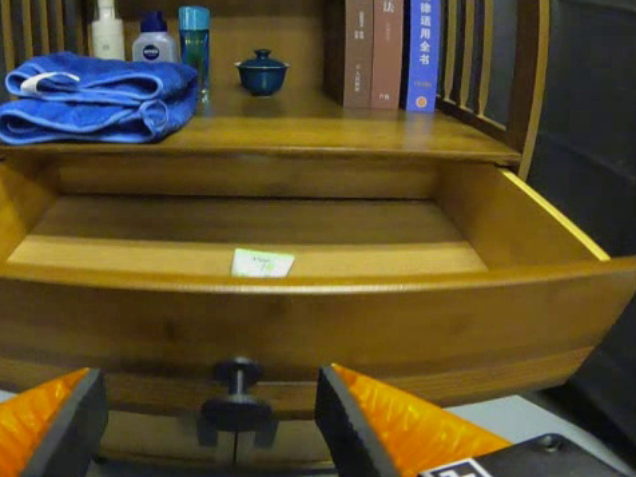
Does point (100,79) lie farther from the camera than point (302,285)?

yes

Quick one: depth of point (99,259)?

Close to 377 mm.

Which is at a greater distance from the camera, point (472,320) or point (187,267)?

Point (187,267) sits farther back.

Point (100,79) and point (187,267): distance?

roughly 223 mm

Work out which of point (130,146) and point (372,318) is closer to the camera.

That's point (372,318).

